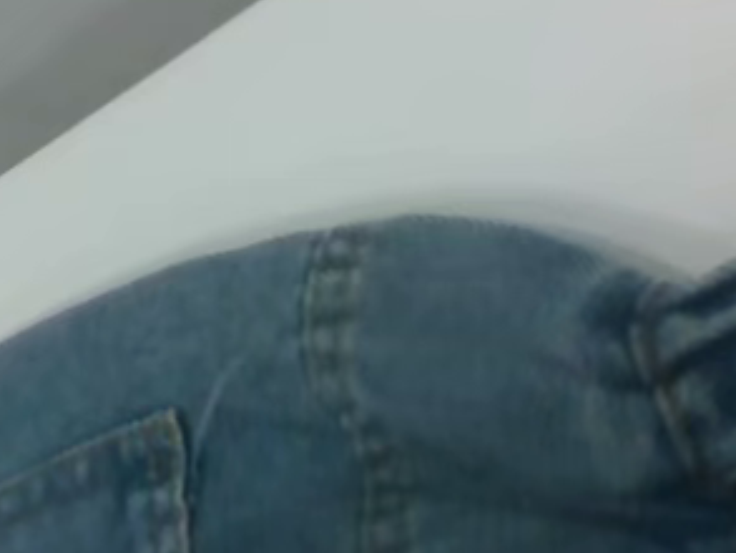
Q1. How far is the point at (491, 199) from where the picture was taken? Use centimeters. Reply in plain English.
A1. The point at (491, 199) lies at roughly 24 cm from the camera.

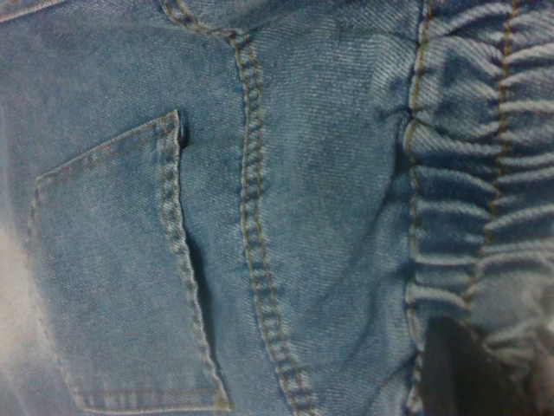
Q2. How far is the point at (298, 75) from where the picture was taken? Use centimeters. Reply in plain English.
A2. The point at (298, 75) lies at roughly 15 cm from the camera.

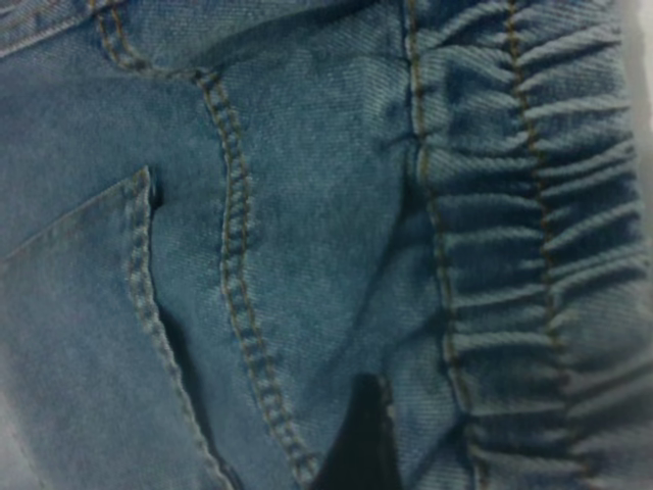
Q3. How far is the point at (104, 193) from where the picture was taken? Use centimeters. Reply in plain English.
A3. The point at (104, 193) lies at roughly 21 cm from the camera.

